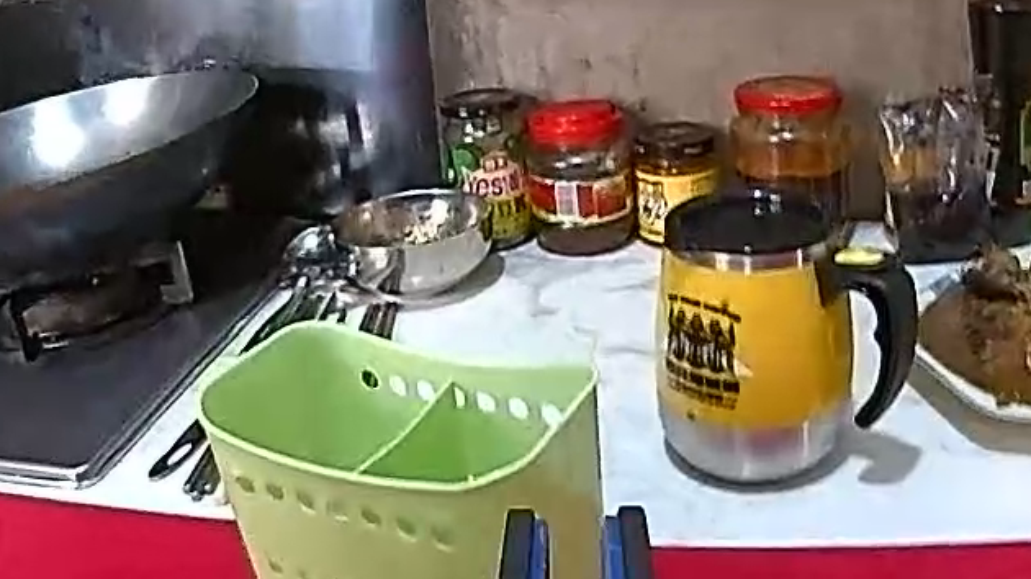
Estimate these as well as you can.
Because of the wok, which side of the frame is the risky lane, left or right? Answer in JSON.

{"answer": "left"}

In the camera's view, should the gripper head right or left to get from the wok to the yellow mug? Answer in JSON.

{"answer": "right"}

